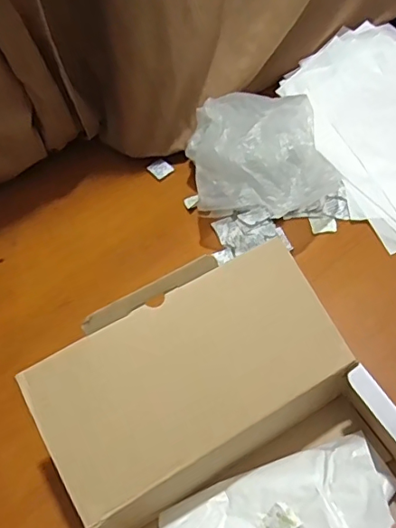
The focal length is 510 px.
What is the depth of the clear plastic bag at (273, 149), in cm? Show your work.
Endpoints: (197, 207), (358, 207)
Physical size ≈ 21.6 cm
Apparent size = 358 − 197 = 161 px
Distance from the camera = focal length × physical size / apparent size = 510 × 21.6 / 161 = 68.4 cm
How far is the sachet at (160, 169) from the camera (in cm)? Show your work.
Endpoints: (152, 176), (169, 163)
Physical size ≈ 3.2 cm
Apparent size = √((169 − 152)² + (176 − 163)²) = 21 px
Distance from the camera = focal length × physical size / apparent size = 510 × 3.2 / 21 = 77.7 cm
